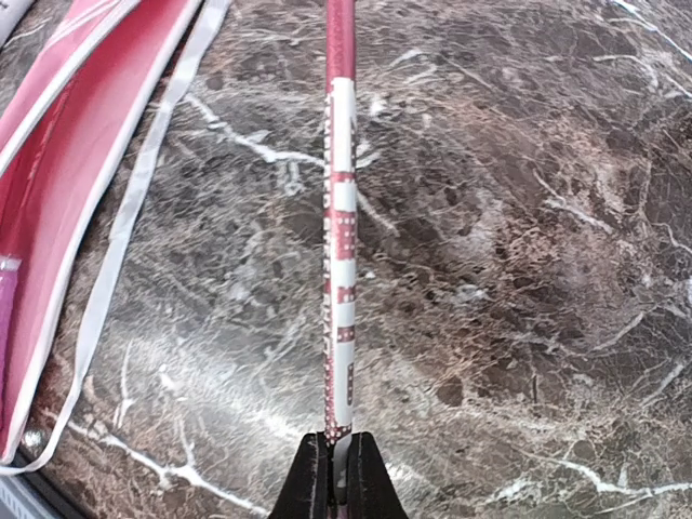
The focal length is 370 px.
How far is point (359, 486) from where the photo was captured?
0.221 feet

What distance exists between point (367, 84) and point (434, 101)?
42 mm

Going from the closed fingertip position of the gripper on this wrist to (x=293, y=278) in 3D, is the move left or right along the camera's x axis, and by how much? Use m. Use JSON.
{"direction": "left", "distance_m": 0.024}

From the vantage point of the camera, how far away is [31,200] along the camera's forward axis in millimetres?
247

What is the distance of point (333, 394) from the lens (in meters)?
0.085

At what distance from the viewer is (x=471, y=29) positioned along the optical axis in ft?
0.660

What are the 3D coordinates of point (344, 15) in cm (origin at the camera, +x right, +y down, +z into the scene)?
(0.2, -5.9, 7.6)

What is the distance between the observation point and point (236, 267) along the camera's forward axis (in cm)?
21.4

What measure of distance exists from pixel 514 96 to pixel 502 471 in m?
0.224

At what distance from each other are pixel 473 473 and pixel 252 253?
0.183 meters

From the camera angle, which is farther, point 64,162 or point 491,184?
point 64,162

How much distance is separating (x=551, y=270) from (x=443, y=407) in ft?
0.317

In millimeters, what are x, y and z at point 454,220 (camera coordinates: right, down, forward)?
(65, -22, 195)

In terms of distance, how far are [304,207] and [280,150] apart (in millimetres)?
39

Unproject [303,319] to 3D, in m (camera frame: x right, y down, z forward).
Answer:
(-0.018, 0.033, 0.205)

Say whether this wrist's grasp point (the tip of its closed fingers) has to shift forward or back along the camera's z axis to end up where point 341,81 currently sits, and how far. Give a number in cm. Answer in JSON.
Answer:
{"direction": "back", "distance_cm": 2.0}

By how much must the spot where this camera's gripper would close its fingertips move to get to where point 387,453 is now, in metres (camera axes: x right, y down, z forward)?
(0.029, 0.058, 0.096)

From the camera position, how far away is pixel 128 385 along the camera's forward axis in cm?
22.2

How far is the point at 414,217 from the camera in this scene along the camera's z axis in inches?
7.83

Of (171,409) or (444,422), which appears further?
(171,409)

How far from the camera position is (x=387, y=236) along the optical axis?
201mm

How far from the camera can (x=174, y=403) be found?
0.215 metres

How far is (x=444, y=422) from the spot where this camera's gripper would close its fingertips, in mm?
117

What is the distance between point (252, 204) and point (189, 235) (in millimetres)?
46
